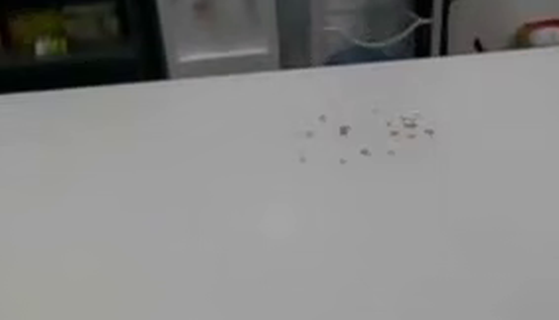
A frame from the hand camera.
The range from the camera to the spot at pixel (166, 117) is 0.58 meters.
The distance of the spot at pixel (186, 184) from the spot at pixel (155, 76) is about 1.37 meters.
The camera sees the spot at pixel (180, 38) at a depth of 1.69 meters.
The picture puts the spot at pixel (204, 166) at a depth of 0.50 meters.
